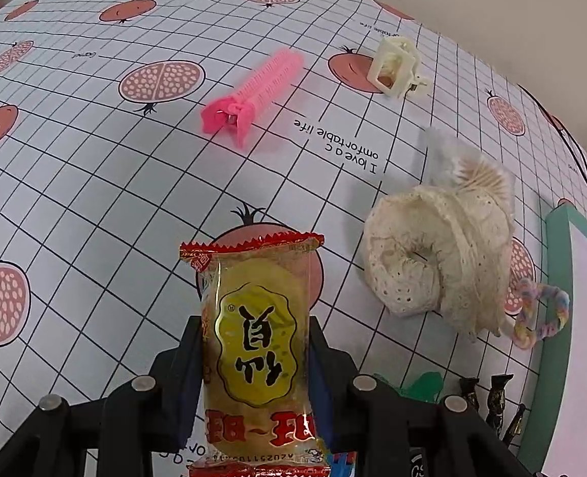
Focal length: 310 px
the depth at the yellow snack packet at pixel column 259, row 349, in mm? 99 mm
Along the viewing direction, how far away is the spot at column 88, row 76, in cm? 21.3 cm
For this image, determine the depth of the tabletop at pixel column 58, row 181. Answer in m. 0.170 m
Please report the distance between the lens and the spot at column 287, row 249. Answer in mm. 114 mm
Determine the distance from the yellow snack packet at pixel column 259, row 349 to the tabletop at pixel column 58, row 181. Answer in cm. 18.4 cm
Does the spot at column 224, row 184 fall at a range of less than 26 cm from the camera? yes
